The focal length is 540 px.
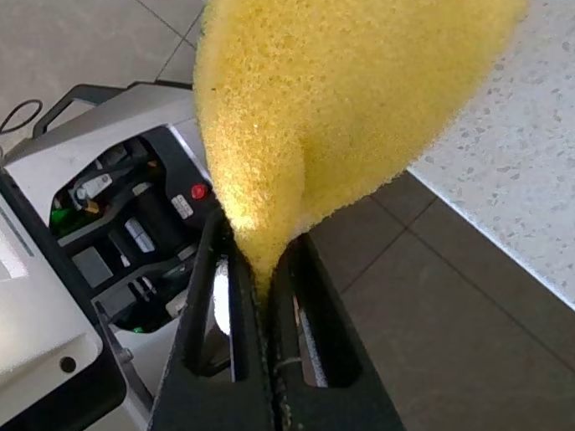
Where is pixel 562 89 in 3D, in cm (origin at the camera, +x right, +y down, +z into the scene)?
(12.4, -5.7, 27.2)

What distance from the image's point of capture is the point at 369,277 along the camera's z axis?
4.456 ft

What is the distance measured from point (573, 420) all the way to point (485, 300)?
1.063 feet

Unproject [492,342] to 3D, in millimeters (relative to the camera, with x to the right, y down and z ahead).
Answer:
(466, 298, 1319)

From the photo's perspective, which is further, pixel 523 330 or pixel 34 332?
pixel 523 330

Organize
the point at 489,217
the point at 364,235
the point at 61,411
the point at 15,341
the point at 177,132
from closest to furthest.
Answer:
1. the point at 15,341
2. the point at 489,217
3. the point at 61,411
4. the point at 177,132
5. the point at 364,235

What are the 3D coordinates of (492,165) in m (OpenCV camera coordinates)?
(0.098, -0.024, 0.283)

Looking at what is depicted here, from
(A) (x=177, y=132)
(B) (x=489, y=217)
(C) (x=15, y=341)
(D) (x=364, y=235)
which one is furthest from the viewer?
(D) (x=364, y=235)

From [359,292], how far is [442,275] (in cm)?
19.5

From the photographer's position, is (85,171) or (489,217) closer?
(489,217)

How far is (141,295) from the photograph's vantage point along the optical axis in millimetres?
1296

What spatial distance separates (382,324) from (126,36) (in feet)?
3.38

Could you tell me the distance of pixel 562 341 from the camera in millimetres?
1280

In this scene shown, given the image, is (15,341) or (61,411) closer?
(15,341)

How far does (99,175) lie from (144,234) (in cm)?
17.9

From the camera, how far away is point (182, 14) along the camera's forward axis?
1424 millimetres

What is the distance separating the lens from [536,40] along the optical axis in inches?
10.65

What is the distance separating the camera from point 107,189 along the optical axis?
4.036 feet

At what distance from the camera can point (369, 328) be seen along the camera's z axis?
136.5 centimetres

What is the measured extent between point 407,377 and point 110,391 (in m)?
1.12

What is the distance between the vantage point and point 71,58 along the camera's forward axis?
4.949 ft

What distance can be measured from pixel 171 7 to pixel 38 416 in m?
1.29

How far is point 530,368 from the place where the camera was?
1.30 meters
